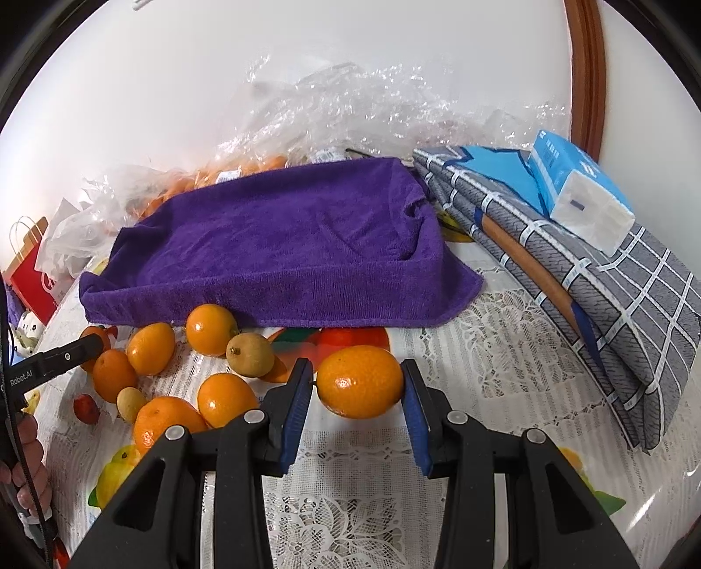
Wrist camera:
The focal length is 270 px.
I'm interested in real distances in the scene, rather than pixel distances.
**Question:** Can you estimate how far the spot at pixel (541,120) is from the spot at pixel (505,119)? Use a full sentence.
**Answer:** Measured in 3D, the distance from the spot at pixel (505,119) to the spot at pixel (541,120) is 8.0 centimetres.

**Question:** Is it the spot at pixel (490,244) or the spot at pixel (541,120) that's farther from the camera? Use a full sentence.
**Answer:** Comparing the spot at pixel (490,244) with the spot at pixel (541,120), the object at greater depth is the spot at pixel (541,120).

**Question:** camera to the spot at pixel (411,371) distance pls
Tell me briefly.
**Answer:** The spot at pixel (411,371) sits 10.6 centimetres from the camera.

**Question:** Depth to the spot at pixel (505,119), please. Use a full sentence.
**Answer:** Seen from the camera, the spot at pixel (505,119) lies at a depth of 33.2 centimetres.

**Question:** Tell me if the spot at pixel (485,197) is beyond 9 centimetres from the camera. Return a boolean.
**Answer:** True

